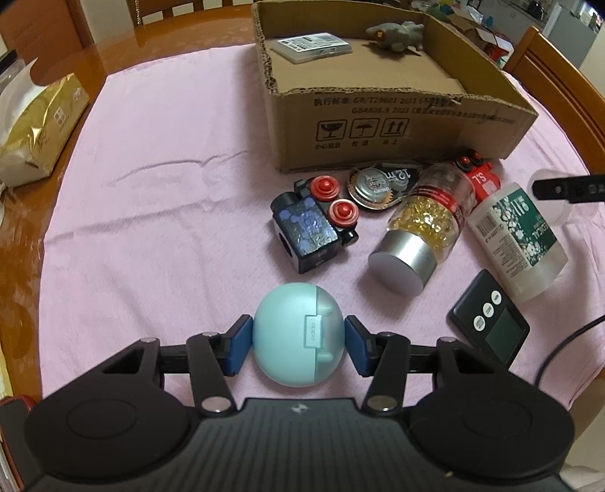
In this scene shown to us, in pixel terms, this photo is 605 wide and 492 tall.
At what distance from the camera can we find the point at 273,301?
144mm

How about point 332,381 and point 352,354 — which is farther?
point 332,381

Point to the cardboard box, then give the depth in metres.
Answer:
[397, 125], 0.177 metres

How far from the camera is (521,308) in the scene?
17.5 centimetres

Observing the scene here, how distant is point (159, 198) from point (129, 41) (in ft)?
1.422

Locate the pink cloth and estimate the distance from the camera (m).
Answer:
[151, 189], 0.201 m

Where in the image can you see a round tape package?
(382, 184)

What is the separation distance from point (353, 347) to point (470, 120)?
0.634 ft

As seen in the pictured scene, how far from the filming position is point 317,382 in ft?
0.431

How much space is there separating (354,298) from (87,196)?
24.1cm

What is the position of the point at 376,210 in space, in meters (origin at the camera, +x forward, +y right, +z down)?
(0.201, 0.057, -0.032)

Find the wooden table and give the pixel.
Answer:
[94,64]

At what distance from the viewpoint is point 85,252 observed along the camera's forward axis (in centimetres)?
17.6

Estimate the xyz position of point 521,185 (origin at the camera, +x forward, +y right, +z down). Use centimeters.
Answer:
(22.9, 24.2, -7.5)

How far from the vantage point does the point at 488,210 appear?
0.170 meters

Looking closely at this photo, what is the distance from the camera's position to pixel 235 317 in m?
0.167

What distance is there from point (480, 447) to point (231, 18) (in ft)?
1.888

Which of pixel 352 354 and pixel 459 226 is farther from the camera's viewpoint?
pixel 459 226

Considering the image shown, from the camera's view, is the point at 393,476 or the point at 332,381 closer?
the point at 393,476

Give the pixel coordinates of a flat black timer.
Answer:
(489, 322)

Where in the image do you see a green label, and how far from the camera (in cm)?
(518,238), 15.5 cm

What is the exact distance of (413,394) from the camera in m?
0.151

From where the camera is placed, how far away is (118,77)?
27.6 centimetres
